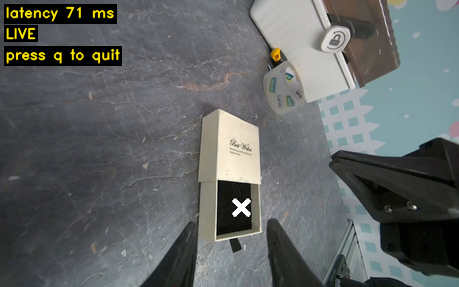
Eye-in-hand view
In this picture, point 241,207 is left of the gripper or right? Hmm, right.
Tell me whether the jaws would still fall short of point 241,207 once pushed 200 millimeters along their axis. nope
